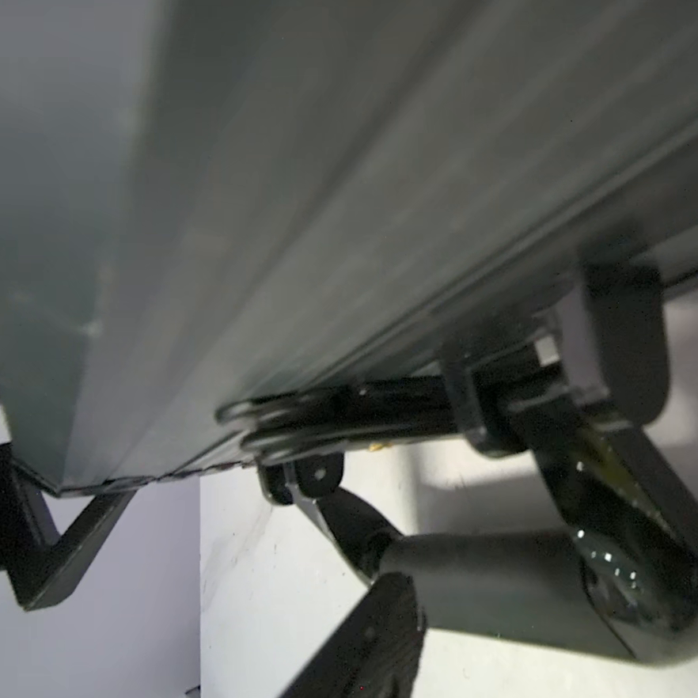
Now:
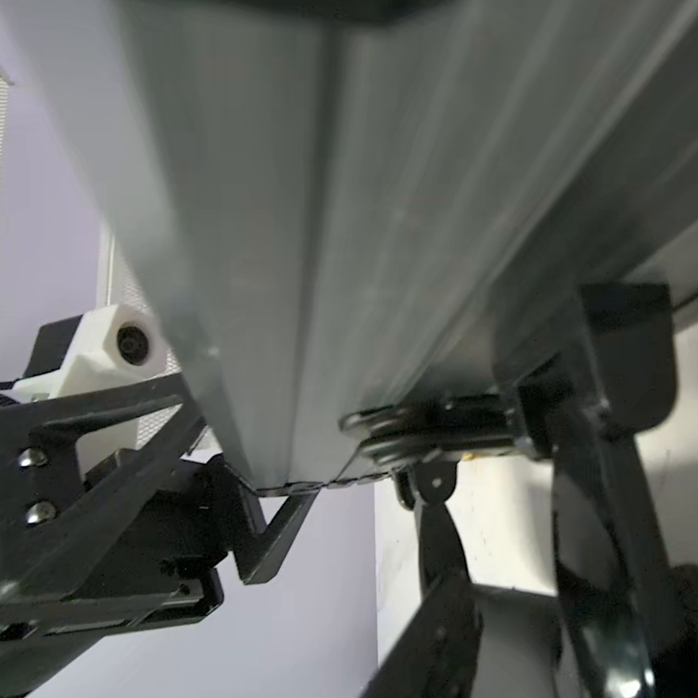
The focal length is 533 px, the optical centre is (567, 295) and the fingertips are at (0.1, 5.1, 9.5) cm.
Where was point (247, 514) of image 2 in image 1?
[29, 523]
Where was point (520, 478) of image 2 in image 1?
[411, 463]
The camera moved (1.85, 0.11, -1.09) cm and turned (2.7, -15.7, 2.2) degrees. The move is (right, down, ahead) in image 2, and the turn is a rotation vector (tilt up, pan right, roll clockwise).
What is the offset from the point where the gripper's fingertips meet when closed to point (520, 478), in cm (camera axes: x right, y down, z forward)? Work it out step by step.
In image 1: (411, 463)
Lens distortion: small
With the camera's turn undone = (411, 463) rotated by (-2.7, 15.7, -2.2) degrees = (567, 487)
Disparity in x = 567 - 520 = 47 px
Pixels from centre = 567 - 567 = 0 px
Depth = (focal length * move right - pixels from centre * move ahead) / disparity = (533 * 1.85 - 0 * (-1.09)) / 47 = (986.05 - 0) / 47 = 986.05 / 47 = 21.0 cm
Right of the camera: about -1.8 cm
Down from the camera: about 6.7 cm
Offset = (right, down, depth) - fingertips = (-1.8, 6.7, 21.0) - (0.1, 5.1, 9.5) = (-1.9, 1.6, 11.5) cm
If I closed now, would that point be between the fingertips? no
